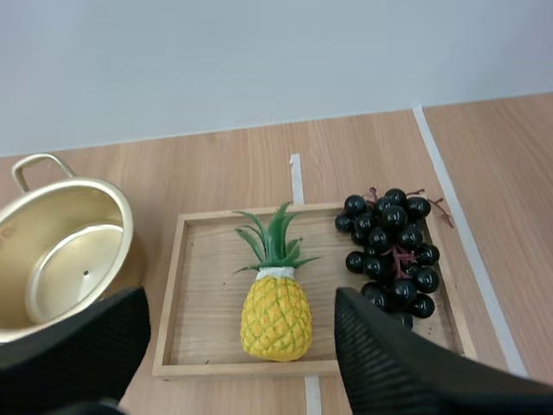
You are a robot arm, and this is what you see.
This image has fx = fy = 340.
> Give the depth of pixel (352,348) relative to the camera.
About 9.5 centimeters
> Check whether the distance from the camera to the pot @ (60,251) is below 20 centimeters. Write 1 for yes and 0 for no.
0
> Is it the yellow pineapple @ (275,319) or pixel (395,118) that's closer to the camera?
The yellow pineapple @ (275,319)
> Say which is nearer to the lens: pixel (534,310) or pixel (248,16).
Pixel (534,310)
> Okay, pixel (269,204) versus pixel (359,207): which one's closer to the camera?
Pixel (359,207)
